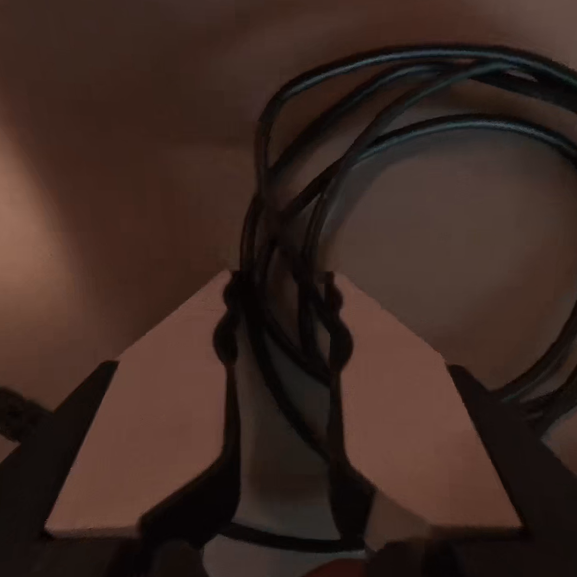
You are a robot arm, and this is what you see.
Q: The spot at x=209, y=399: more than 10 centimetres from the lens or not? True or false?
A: false
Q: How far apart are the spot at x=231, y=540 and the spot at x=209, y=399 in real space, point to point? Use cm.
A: A straight line from the spot at x=231, y=540 to the spot at x=209, y=399 would be 8.9 centimetres long.
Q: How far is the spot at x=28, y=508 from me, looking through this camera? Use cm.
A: Seen from the camera, the spot at x=28, y=508 lies at a depth of 6.2 centimetres.
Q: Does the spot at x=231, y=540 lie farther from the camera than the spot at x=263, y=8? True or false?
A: false
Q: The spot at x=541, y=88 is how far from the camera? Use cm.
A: The camera is separated from the spot at x=541, y=88 by 15.9 centimetres.
